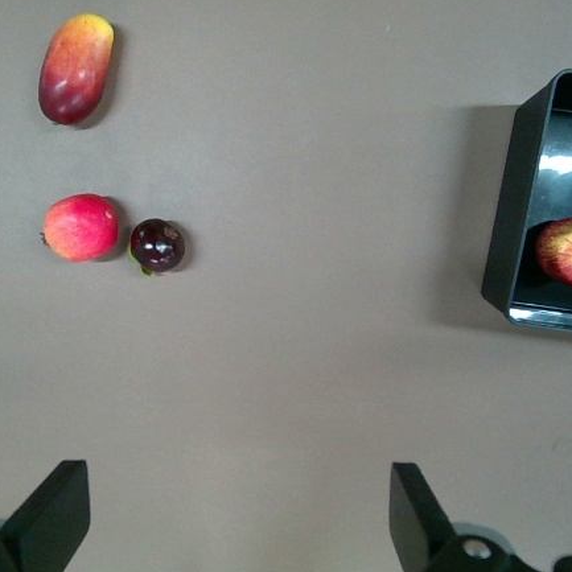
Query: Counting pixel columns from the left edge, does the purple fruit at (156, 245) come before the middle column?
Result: yes
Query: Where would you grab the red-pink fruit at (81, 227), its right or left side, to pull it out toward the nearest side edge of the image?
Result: left
